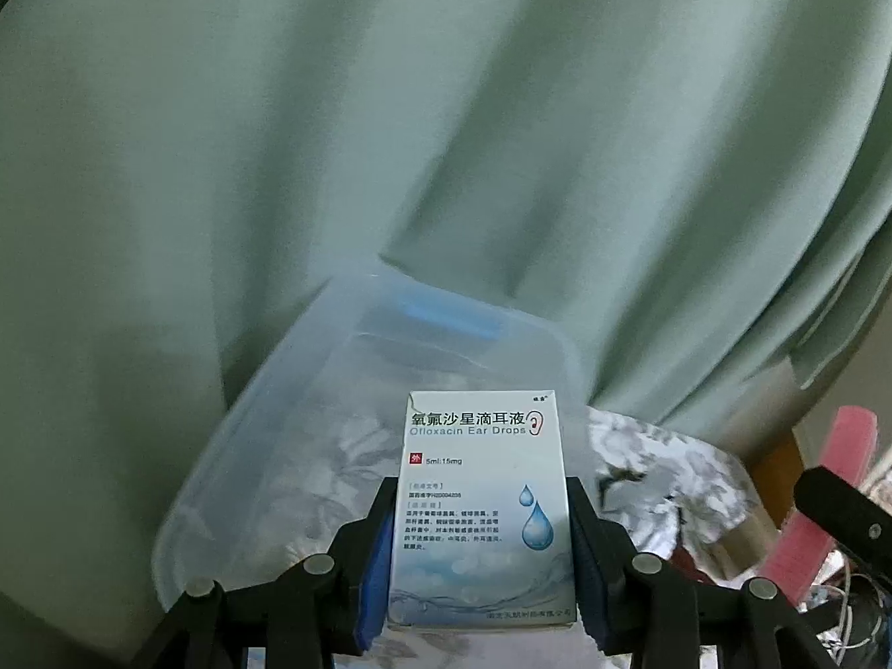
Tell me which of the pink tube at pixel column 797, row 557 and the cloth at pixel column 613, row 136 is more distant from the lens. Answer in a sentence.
The farther one is the cloth.
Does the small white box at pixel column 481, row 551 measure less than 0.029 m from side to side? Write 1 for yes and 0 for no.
0
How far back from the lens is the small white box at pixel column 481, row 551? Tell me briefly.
Somewhere near 0.096 m.
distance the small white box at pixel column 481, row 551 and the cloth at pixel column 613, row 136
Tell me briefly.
0.320 m
